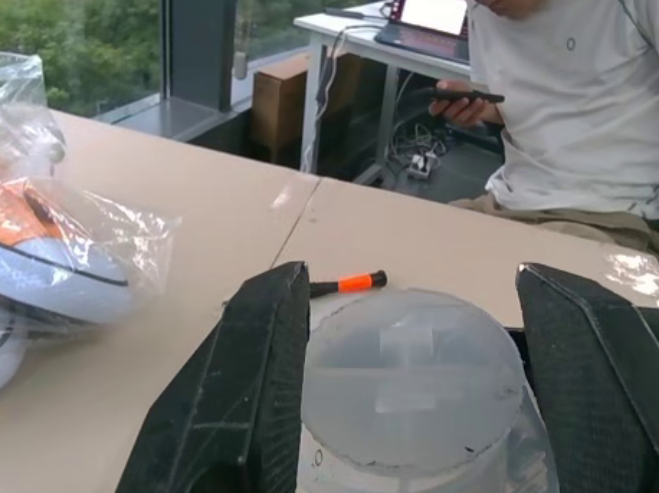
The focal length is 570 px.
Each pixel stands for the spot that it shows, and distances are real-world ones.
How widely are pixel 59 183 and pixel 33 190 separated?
18 millimetres

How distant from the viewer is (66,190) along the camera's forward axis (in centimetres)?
35.5

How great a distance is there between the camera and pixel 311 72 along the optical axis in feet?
5.069

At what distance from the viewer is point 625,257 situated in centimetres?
55.8

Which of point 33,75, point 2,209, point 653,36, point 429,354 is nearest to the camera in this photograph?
point 429,354

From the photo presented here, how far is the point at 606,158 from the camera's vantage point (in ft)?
3.129

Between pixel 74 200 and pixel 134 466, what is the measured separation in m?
0.323

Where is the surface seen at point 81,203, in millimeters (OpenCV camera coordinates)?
(-150, -26, 353)

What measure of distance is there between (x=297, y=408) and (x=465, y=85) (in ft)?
3.307

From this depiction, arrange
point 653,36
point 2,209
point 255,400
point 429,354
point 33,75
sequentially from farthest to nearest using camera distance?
1. point 653,36
2. point 33,75
3. point 2,209
4. point 429,354
5. point 255,400

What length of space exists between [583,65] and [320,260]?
27.69 inches

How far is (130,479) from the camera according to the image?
0.202 ft

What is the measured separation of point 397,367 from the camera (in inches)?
3.99

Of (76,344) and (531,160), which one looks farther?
(531,160)

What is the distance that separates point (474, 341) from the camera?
0.105m

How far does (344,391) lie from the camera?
0.323 feet

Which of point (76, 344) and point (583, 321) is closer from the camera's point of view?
point (583, 321)

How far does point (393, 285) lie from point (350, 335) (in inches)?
14.38

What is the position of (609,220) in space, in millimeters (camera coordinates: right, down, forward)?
(481, -44, 947)

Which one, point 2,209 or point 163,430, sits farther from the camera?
point 2,209

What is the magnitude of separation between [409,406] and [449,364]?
1.2cm

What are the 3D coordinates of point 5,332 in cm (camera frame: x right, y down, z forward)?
(-17.6, 4.7, 31.8)

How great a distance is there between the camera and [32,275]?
316 mm
